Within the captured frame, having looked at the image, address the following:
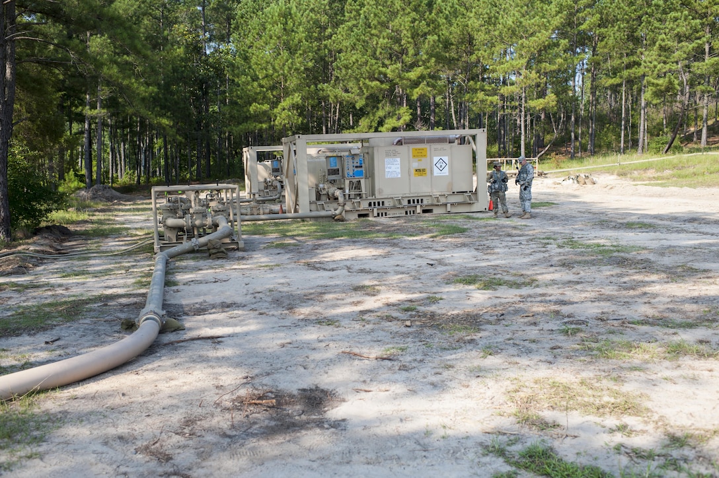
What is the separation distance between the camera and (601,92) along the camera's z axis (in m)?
77.9

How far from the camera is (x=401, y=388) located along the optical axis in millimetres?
4508

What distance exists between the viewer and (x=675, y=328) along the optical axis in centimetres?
573

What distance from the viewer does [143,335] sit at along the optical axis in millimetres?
5523

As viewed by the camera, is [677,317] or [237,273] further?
[237,273]

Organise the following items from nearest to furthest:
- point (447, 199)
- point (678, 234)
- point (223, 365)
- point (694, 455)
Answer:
point (694, 455), point (223, 365), point (678, 234), point (447, 199)

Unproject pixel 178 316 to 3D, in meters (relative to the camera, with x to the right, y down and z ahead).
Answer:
(-2.06, 0.88, 6.95)

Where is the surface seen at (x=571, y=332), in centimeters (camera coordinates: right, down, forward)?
(199, 88, 576)

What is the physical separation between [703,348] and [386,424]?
296cm

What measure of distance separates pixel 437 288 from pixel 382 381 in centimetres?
348

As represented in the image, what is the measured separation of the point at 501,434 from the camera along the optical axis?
370 cm

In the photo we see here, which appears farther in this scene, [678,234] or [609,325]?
[678,234]

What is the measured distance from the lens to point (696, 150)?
44.4 metres

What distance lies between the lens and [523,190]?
16.1 metres

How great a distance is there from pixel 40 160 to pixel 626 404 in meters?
22.6

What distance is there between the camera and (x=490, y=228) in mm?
14500

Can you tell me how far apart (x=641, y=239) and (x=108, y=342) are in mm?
9584

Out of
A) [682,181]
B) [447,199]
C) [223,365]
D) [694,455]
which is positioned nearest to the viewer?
[694,455]

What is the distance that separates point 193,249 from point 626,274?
7442mm

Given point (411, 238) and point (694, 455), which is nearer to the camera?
point (694, 455)

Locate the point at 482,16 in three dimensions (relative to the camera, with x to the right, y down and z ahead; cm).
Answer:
(918, -1670, 4588)

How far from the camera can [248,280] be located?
357 inches

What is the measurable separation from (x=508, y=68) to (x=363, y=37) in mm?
10490
